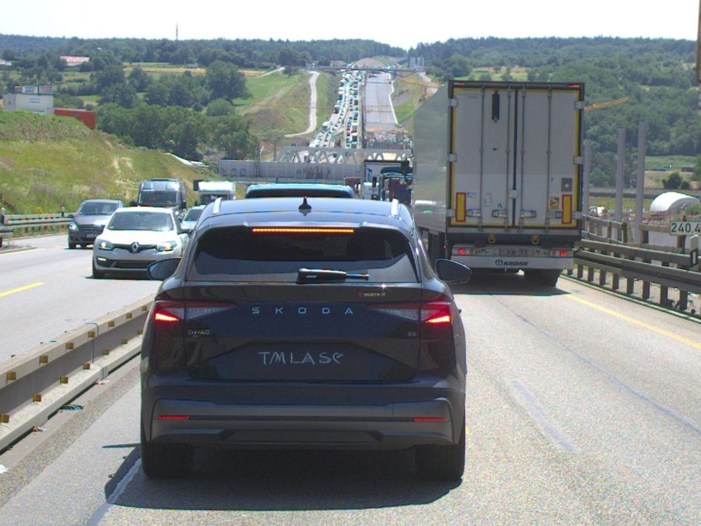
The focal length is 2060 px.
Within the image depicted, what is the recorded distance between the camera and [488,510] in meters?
10.7

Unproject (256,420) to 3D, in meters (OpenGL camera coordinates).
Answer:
(-0.47, -0.79, -10.41)

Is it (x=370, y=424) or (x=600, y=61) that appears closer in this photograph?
(x=370, y=424)

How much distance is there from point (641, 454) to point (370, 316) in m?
3.39

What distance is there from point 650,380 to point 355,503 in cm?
876

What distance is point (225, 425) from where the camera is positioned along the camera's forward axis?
1051cm

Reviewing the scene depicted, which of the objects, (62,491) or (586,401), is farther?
(586,401)

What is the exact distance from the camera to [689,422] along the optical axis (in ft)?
50.6

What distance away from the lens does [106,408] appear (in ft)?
52.1

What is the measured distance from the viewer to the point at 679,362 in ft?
71.8

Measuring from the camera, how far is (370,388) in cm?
1049

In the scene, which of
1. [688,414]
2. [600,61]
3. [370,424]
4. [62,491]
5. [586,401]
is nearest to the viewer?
[370,424]

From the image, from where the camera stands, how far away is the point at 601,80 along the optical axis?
39030 millimetres

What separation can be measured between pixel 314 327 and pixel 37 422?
3788 millimetres

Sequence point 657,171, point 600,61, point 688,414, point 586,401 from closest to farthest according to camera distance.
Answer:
point 688,414, point 586,401, point 600,61, point 657,171

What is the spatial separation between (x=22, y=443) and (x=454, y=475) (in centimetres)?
330

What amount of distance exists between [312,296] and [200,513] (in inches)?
48.8

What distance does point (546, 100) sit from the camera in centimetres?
3901

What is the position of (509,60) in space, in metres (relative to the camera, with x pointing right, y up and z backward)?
(3.01, 3.81, -38.98)

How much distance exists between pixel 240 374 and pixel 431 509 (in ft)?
4.04

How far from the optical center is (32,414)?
14170 mm

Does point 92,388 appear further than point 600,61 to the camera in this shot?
No

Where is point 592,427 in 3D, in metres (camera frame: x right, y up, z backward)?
(1.76, -1.18, -14.93)
